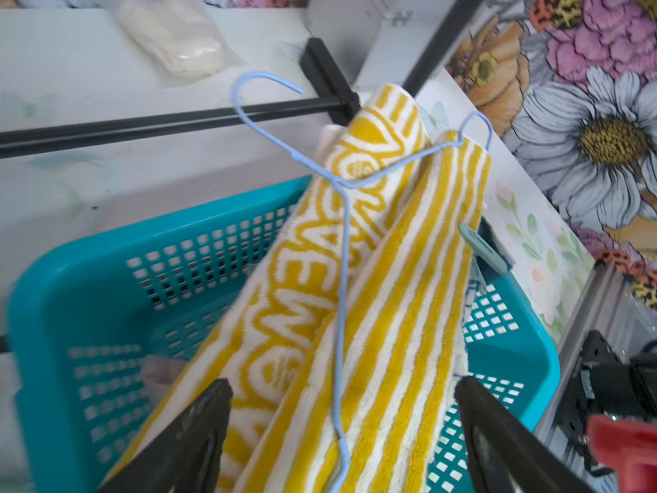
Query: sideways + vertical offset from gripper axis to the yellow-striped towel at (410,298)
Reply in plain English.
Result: It's 4.1 cm right and 2.5 cm down in the gripper's frame.
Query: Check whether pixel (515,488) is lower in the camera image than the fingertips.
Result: Yes.
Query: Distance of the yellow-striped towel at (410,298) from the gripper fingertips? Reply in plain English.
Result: That's about 9.4 cm.
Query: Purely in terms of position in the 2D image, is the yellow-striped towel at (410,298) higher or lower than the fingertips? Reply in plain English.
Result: In the 2D image, the yellow-striped towel at (410,298) appears higher than the fingertips.
